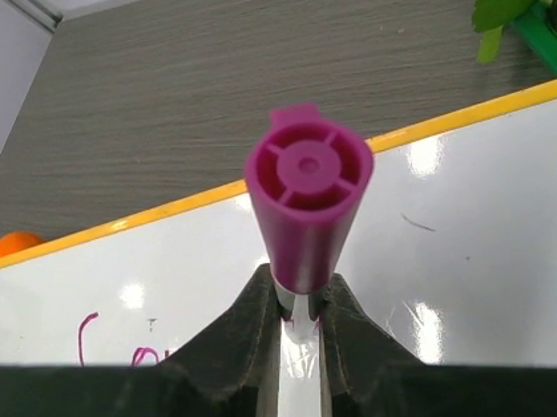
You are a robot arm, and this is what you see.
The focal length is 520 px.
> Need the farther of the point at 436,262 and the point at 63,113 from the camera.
The point at 63,113.
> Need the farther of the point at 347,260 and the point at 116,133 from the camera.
The point at 116,133.
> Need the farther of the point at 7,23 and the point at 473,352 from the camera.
The point at 7,23.
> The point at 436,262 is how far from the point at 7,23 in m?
Approx. 0.784 metres.
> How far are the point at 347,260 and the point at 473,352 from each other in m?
Approx. 0.054 metres.
